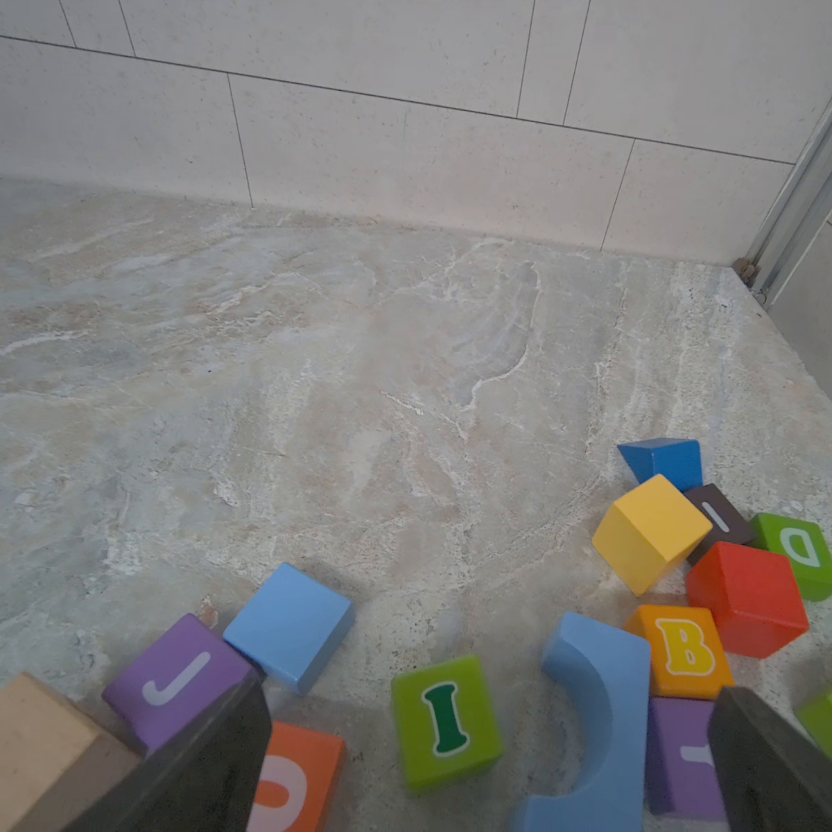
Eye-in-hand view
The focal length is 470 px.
Q1. Aligning with the light blue arch block at (x=597, y=713). Lateral correction? Vertical correction? Tell me briefly.
A1. The offset is 3.5 cm right and 5.0 cm down.

Q2. From where this photo was taken, how far away is the light blue arch block at (x=597, y=713)? Tell me briefly.
A2. Its depth is about 14.7 cm.

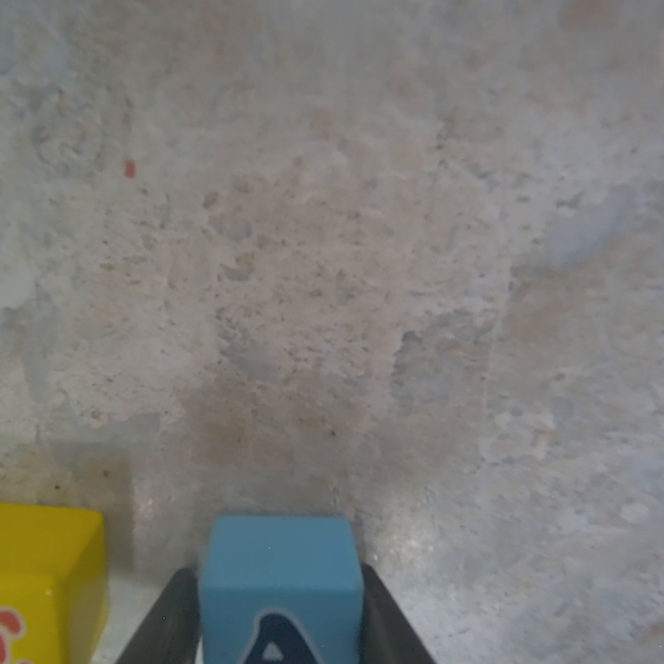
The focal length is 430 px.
Q3. From where this photo was taken, how far away is the block? Tell me briefly.
A3. Its depth is about 7.3 cm.

